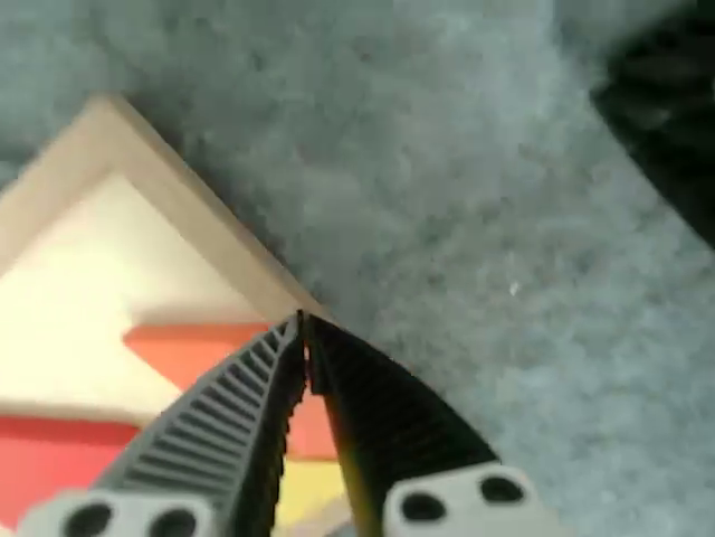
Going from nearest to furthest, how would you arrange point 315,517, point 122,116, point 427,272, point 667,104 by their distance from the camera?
point 667,104, point 122,116, point 427,272, point 315,517

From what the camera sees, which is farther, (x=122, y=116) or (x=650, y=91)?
(x=122, y=116)

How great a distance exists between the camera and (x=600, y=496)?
0.15 m

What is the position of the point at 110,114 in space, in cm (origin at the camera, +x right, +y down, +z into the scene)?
(-5.1, -3.2, 10.5)

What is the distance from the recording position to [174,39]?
0.11 metres

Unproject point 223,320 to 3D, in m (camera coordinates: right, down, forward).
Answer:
(-0.034, 0.013, 0.130)

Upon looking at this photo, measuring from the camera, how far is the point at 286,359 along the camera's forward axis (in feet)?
0.36

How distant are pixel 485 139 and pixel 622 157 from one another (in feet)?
0.10

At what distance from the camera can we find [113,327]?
5.15 inches

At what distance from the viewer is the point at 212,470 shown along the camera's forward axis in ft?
0.26

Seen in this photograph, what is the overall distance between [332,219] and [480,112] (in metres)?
0.04

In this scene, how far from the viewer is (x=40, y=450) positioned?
138mm

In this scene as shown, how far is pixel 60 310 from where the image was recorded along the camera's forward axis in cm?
12.9

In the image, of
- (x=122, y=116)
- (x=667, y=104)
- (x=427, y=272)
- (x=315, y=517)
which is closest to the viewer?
(x=667, y=104)

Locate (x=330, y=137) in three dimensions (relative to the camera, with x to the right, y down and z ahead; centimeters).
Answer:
(-0.6, -3.0, 11.4)

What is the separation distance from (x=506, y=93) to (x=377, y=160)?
0.03m

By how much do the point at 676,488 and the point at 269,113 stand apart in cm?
16.1

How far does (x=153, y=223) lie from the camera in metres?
0.12

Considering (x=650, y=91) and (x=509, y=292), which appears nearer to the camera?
(x=650, y=91)

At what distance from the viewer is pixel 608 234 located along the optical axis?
4.79 inches

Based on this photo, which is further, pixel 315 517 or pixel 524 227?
pixel 315 517

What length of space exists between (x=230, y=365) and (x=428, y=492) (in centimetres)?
4.8

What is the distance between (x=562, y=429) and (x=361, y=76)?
111mm
